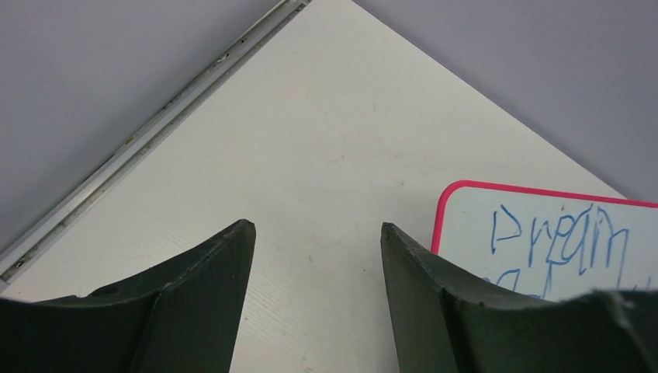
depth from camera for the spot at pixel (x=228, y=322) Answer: 115 mm.
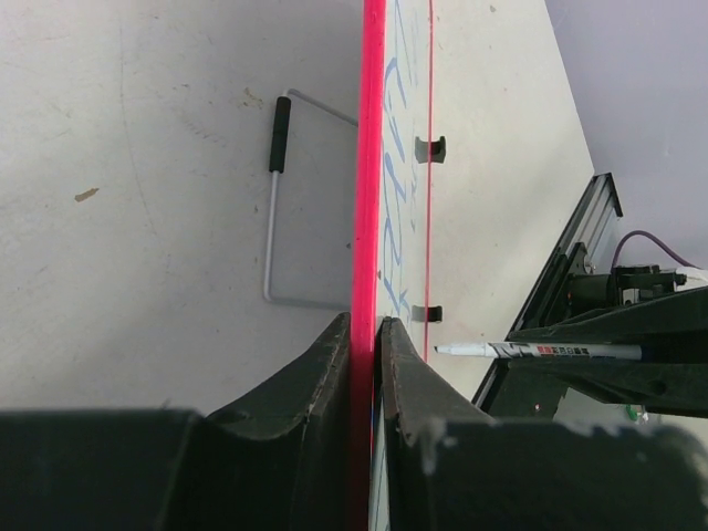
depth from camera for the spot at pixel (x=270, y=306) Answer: 327 mm.
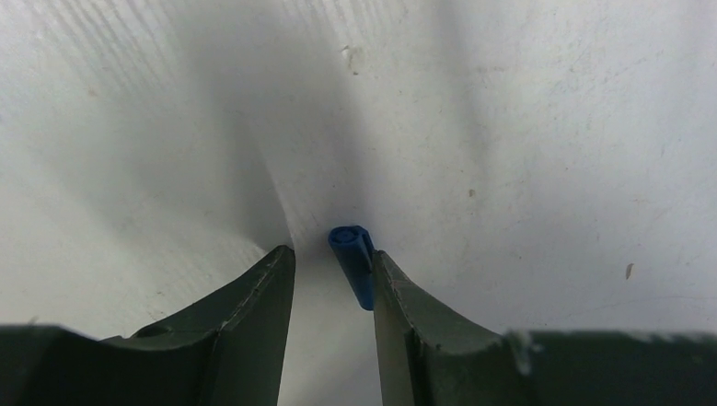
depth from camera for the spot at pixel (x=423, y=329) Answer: 74 mm.
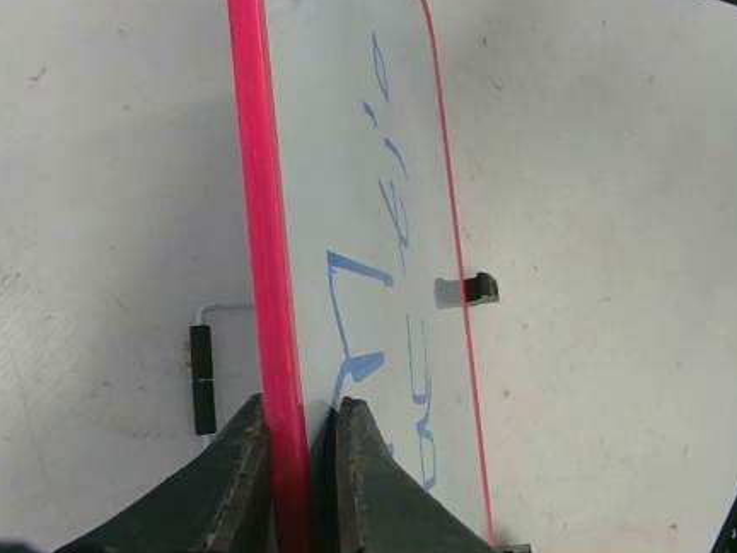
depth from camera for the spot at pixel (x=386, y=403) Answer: 186 mm.
